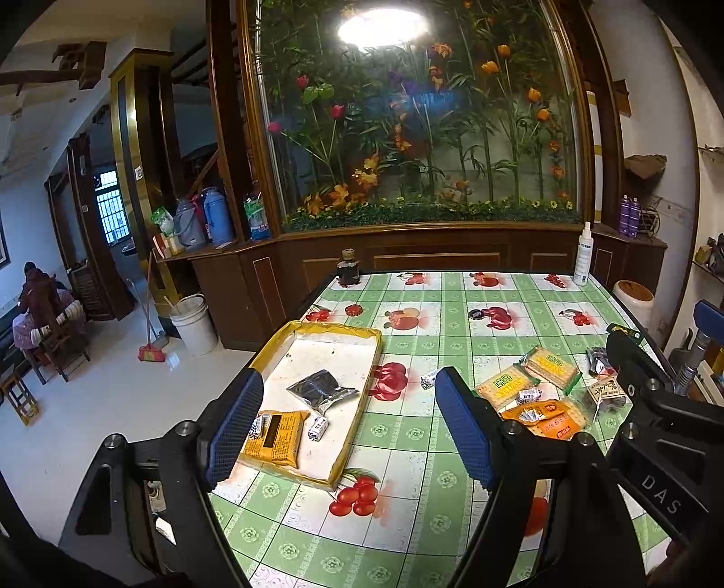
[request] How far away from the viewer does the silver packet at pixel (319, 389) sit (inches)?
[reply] Maybe 15.7 in.
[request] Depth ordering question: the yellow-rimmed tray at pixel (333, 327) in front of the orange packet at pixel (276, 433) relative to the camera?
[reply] no
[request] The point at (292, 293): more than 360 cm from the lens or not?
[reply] no
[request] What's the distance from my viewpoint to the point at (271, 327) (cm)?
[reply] About 176.6 cm.
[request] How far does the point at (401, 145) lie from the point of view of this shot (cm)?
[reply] Depth: 123.4 cm.
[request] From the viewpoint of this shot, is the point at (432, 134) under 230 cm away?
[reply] yes
